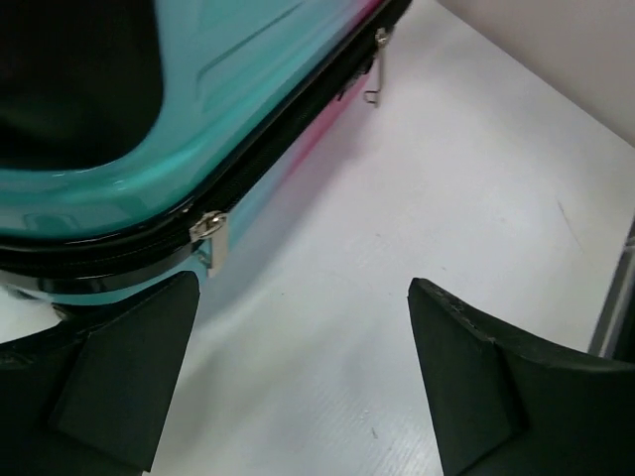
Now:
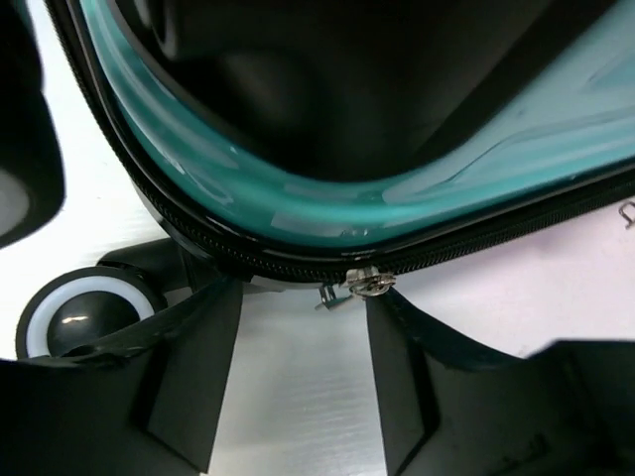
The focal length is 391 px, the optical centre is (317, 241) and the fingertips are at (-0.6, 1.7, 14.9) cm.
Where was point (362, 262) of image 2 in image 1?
[193, 211]
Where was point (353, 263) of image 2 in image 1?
[187, 216]
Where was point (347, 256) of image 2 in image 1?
[175, 212]
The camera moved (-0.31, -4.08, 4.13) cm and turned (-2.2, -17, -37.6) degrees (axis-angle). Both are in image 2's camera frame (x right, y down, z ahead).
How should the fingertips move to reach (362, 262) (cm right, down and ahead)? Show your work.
In image 1: (193, 211)
Lens distortion: small
With the camera's turn undone = (193, 211) rotated by (2.2, 17, 37.6) degrees = (352, 167)
Parallax in y = 167 - 262 = -95 px
Pixels from centre = 167 - 241 = -74 px
Depth = (focal length * move down - pixels from centre * move ahead) / parallax = (391 * (-4.08) - (-74) * 4.13) / (-95) = (-1595.28 - (-305.62)) / (-95) = -1289.66 / (-95) = 13.6 cm
Right of the camera = (x - centre x) * depth / focal length = (362 - 317) * 13.6 / 391 = 1.6 cm
Down from the camera = (y - centre y) * depth / focal length = (262 - 241) * 13.6 / 391 = 0.7 cm
From the fingertips = (right, down, depth) - fingertips = (1.6, 0.7, 13.6) - (-0.6, 1.7, 14.9) = (2.2, -1.0, -1.3) cm
Between the fingers? maybe
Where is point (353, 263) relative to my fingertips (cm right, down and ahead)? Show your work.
In image 1: (187, 216)
Lens distortion: small
With the camera's turn undone = (187, 216) rotated by (2.2, 17, 37.6) degrees = (344, 168)
Parallax in y = 168 - 263 = -95 px
Pixels from centre = 168 - 241 = -73 px
Depth = (focal length * move down - pixels from centre * move ahead) / parallax = (391 * (-4.08) - (-73) * 4.13) / (-95) = (-1595.28 - (-301.49)) / (-95) = -1293.79 / (-95) = 13.6 cm
Right of the camera = (x - centre x) * depth / focal length = (353 - 317) * 13.6 / 391 = 1.3 cm
Down from the camera = (y - centre y) * depth / focal length = (263 - 241) * 13.6 / 391 = 0.8 cm
From the fingertips = (right, down, depth) - fingertips = (1.3, 0.8, 13.6) - (-0.6, 1.7, 14.9) = (1.9, -0.9, -1.3) cm
Between the fingers? maybe
